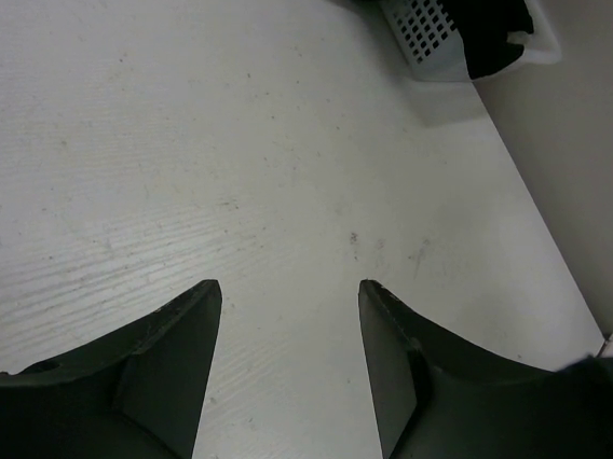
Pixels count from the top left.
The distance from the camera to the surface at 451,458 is 6 centimeters.
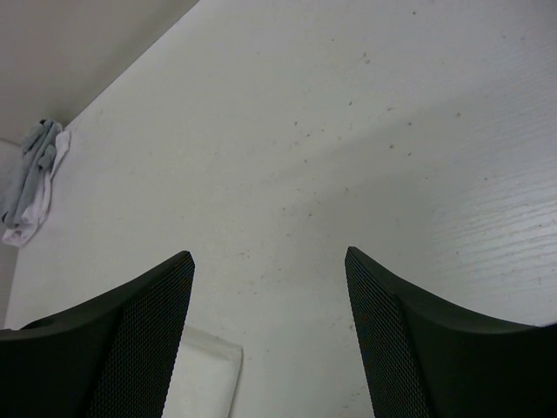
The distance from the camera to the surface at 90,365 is 7 centimeters.
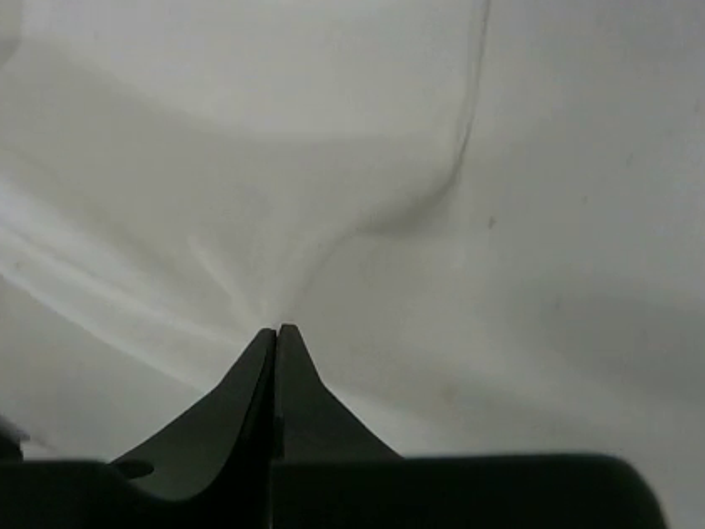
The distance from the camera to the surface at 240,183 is 27 centimeters.
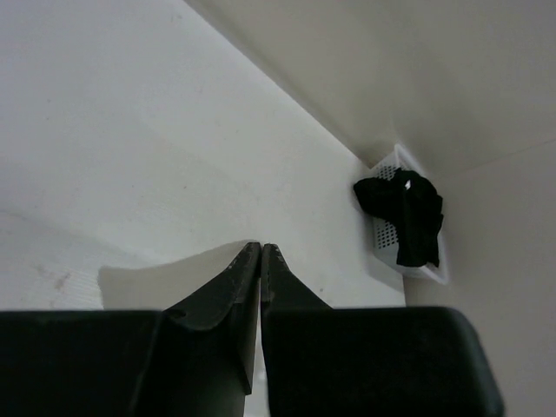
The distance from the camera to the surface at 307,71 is 76 centimeters.
